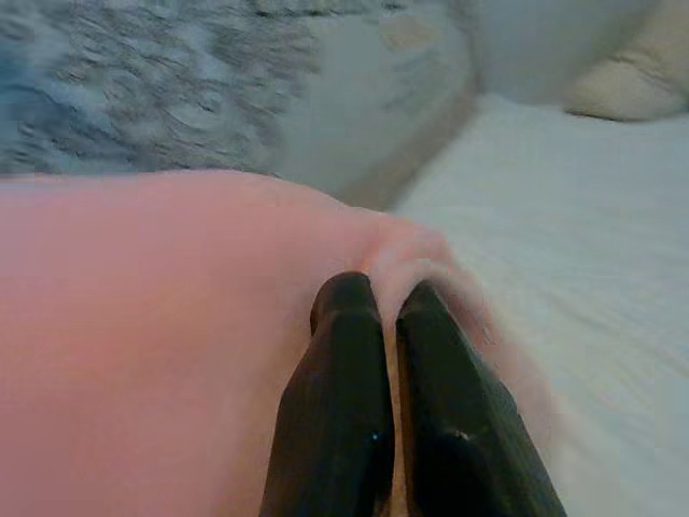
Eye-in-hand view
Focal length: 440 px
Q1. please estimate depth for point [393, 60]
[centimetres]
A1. 69.9

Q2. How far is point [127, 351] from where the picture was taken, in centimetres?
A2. 9.1

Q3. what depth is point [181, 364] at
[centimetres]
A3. 9.1

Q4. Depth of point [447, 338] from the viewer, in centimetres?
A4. 7.0

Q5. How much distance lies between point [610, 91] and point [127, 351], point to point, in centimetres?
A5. 113.2

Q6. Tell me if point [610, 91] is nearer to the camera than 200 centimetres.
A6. yes

